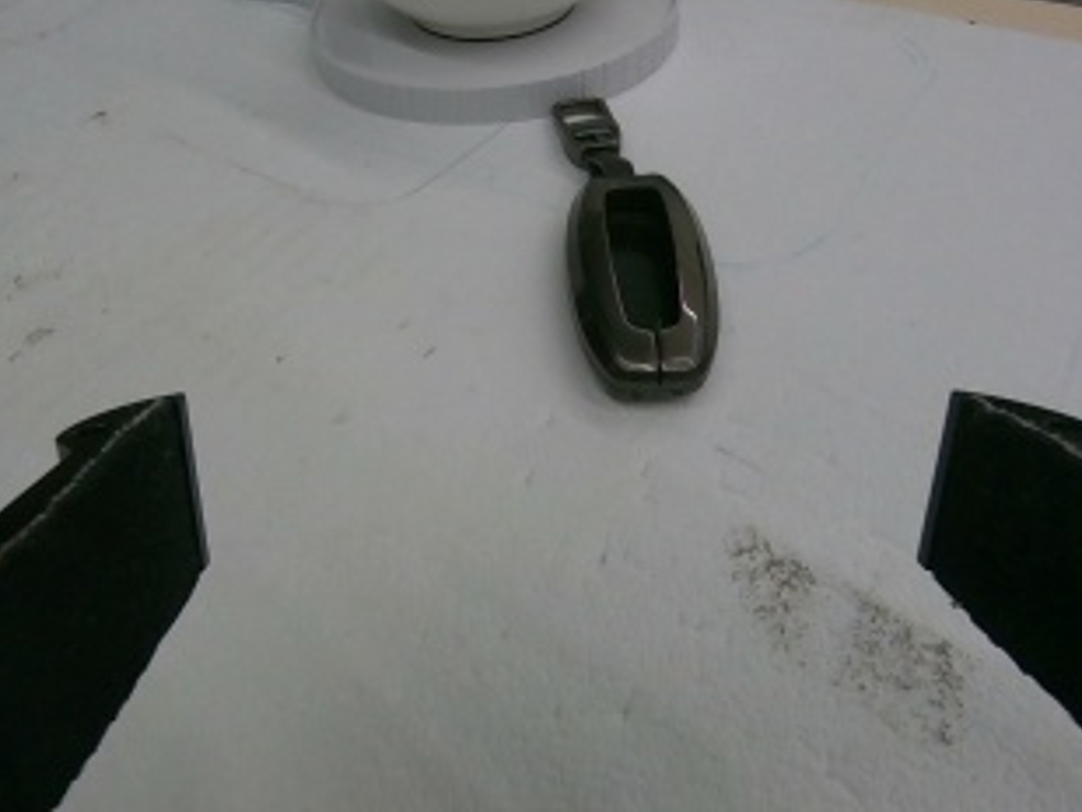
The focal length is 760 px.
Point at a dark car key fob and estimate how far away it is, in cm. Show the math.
Pixel: (642, 274)
Opposite edges: (570, 256), (702, 237)
Size in pixels = √((702 - 570)² + (256 - 237)²) = 133 px
True size ≈ 3.8 cm
Depth = focal length × true size / size in pixels = 760 × 3.8 / 133 = 21.7 cm
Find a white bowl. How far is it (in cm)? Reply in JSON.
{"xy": [460, 12], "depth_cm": 29.6}
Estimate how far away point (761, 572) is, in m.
0.165
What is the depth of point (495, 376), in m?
0.211
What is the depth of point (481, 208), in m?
0.263
